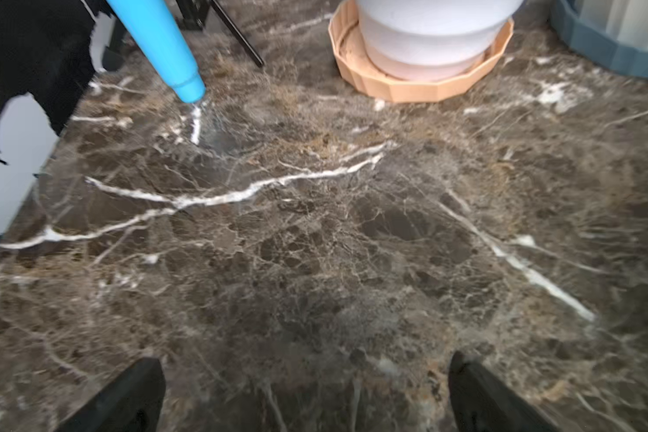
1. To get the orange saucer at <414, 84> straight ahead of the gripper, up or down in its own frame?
Move the gripper up.
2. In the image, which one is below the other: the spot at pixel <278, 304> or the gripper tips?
In the image, the gripper tips are below the spot at pixel <278, 304>.
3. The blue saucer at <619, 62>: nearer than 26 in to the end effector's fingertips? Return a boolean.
True
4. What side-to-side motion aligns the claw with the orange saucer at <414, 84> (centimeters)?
It's 7.7 cm right.
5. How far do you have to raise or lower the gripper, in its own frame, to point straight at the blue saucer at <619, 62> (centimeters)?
Move 7.7 cm up.
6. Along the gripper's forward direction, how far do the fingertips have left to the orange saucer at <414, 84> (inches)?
6.1 in more.
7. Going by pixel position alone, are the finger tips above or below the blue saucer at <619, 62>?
In the shot, the finger tips are below the blue saucer at <619, 62>.
